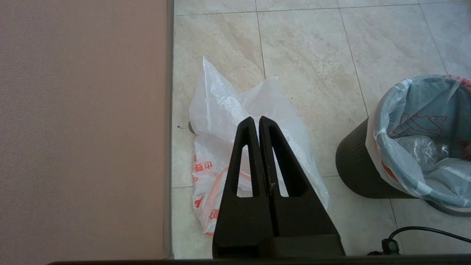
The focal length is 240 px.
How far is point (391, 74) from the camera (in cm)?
79.1
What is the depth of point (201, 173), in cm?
65.1
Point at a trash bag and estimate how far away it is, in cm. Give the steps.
Position in the image: (424, 106)
Endpoints: (418, 76), (418, 197)
Size in the image = 197 - 76 = 121 px
Actual size ~ 22.0 cm
Depth = focal length * actual size / size in the image = 240 * 22.0 / 121 = 43.6 cm
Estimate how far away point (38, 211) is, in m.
0.229
